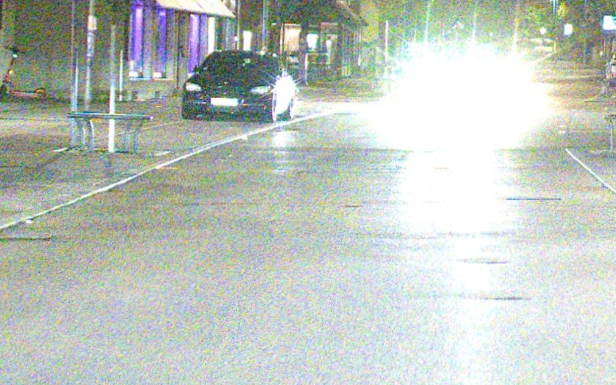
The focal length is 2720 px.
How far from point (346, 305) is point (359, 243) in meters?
5.65

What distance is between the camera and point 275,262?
812 inches

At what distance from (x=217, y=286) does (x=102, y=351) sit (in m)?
4.02

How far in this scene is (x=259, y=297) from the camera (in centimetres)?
1755

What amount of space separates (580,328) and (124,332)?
104 inches

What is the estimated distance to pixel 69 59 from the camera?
67550 millimetres

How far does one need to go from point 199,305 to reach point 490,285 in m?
2.33

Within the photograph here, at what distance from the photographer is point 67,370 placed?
13.4m

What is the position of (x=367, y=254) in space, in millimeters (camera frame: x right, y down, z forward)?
(469, 489, 21484)

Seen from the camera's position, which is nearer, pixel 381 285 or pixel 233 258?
pixel 381 285

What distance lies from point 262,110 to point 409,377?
4183 cm

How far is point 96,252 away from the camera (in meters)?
21.7

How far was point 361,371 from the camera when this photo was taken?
13564mm

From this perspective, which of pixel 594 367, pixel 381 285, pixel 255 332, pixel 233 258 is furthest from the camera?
pixel 233 258

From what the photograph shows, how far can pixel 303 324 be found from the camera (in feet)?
52.0

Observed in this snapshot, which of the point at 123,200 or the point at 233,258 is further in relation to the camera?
the point at 123,200

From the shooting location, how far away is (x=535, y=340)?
587 inches

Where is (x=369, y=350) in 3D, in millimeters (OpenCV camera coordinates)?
(327, 834, 14581)

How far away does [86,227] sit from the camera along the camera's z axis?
978 inches

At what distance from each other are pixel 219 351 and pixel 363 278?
4913 millimetres

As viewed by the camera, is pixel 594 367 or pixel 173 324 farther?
pixel 173 324

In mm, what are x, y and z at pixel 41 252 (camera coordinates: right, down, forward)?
(-2091, 466, 21633)

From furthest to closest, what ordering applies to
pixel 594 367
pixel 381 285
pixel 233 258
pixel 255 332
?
1. pixel 233 258
2. pixel 381 285
3. pixel 255 332
4. pixel 594 367
